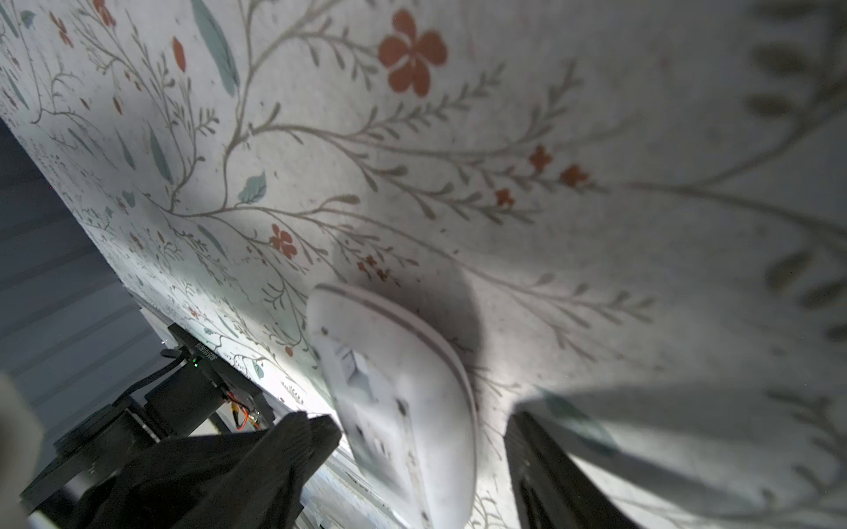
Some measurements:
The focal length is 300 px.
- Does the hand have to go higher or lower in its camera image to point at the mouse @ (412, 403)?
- The answer is up.
